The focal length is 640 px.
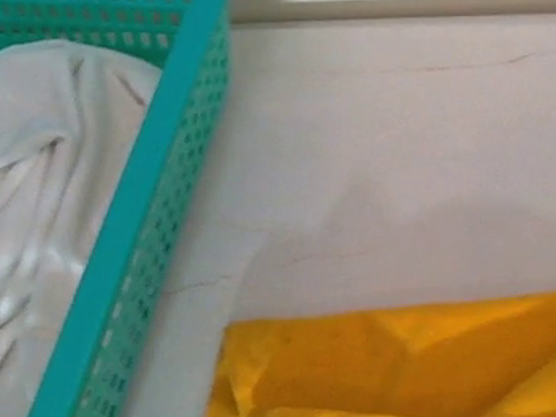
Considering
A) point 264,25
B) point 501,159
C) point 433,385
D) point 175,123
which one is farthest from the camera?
point 264,25

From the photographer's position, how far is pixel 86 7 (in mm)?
341

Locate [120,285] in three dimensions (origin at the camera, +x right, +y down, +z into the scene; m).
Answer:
(-0.047, 0.023, 0.192)

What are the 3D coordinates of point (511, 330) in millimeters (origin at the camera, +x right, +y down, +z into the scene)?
(96, 50, 258)

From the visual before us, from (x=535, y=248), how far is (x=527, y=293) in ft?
0.07

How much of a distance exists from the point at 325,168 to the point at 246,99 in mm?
64

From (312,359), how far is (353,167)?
0.10 m

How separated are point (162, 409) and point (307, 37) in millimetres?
211

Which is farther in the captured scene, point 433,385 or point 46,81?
point 46,81

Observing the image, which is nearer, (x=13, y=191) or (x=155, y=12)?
(x=13, y=191)

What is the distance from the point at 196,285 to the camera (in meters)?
0.30

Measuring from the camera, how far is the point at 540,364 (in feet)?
0.81

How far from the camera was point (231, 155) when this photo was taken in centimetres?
33.0

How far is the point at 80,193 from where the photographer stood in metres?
0.28

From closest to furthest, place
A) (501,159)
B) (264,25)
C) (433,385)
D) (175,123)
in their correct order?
(175,123)
(433,385)
(501,159)
(264,25)

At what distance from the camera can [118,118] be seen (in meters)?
0.29

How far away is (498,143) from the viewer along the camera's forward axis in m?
0.30

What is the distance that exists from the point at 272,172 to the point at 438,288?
10.1 cm

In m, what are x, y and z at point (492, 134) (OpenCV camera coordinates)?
(0.105, -0.036, 0.307)

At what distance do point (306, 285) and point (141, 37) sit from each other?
0.16 meters

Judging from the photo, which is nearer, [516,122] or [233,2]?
[516,122]

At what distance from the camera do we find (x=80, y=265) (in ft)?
0.88

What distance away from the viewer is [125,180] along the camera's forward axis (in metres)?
0.20
